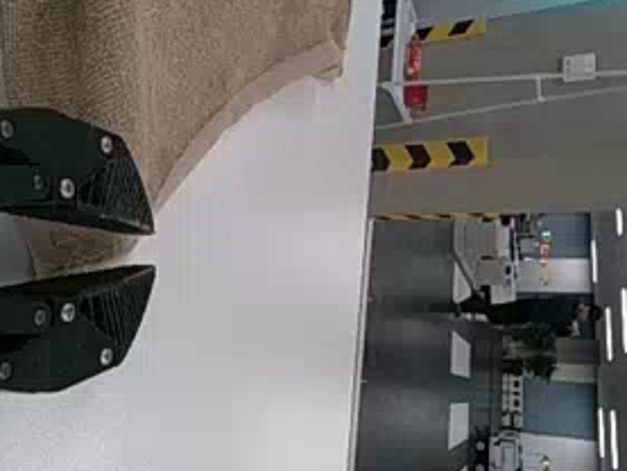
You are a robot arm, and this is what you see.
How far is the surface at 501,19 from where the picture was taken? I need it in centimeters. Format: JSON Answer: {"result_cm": 226.7}
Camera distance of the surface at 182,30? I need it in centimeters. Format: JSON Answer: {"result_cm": 26.6}
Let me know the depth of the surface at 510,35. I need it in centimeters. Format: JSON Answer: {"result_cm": 222.2}
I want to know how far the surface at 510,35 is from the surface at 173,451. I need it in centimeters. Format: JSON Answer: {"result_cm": 241.4}
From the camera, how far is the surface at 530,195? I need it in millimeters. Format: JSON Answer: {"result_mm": 2458}
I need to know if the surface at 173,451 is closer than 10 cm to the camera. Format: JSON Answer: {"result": false}
